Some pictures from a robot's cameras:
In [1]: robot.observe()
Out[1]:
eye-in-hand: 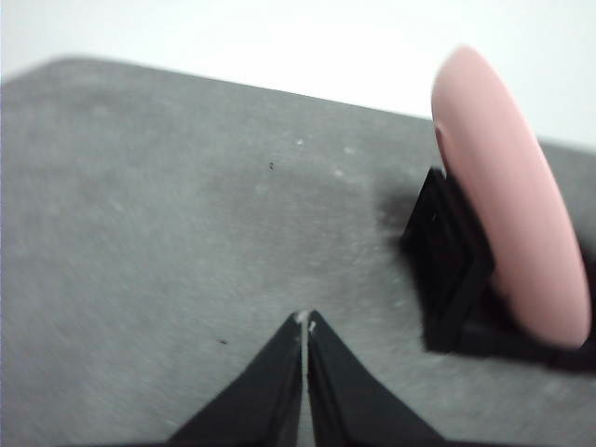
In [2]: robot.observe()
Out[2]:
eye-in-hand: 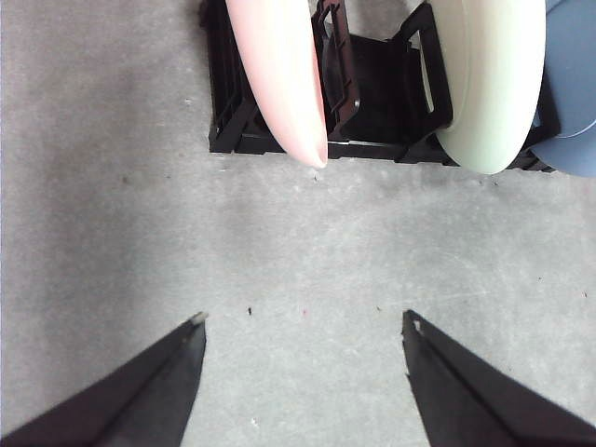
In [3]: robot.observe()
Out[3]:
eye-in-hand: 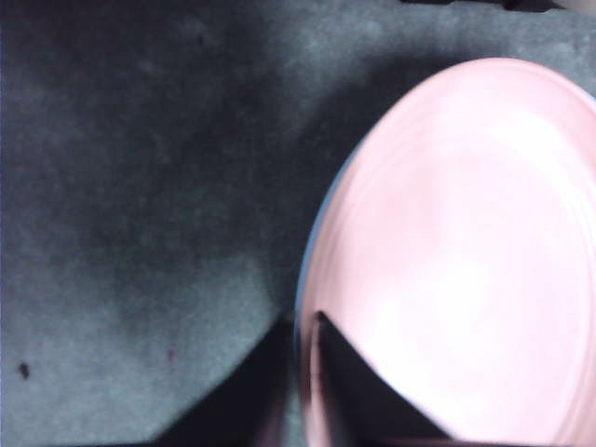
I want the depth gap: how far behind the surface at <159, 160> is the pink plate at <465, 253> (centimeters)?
approximately 4.8 cm
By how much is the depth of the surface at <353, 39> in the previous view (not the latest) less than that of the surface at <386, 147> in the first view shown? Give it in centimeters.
17.7 cm
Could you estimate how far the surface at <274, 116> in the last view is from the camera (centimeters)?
approximately 15.8 cm
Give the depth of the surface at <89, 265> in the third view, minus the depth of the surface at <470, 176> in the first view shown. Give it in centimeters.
-9.9 cm
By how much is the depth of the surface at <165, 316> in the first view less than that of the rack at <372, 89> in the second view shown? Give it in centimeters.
13.0 cm
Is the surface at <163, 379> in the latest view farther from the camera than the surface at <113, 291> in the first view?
no
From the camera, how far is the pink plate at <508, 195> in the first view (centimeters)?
approximately 21.5 cm
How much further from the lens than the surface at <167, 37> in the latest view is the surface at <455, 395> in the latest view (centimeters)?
approximately 4.1 cm
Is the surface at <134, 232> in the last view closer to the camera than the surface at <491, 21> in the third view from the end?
yes
